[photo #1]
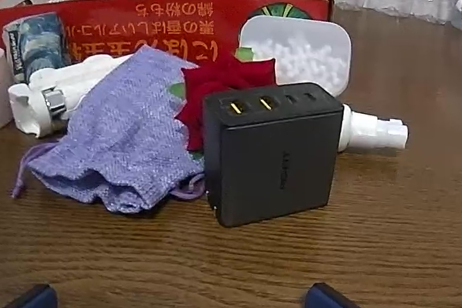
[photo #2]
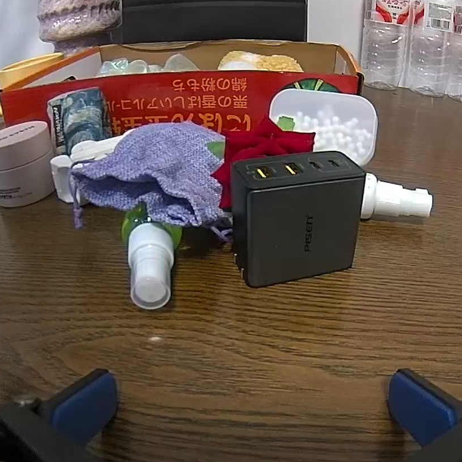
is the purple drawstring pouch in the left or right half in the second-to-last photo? left
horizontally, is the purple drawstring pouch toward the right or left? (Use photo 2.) left
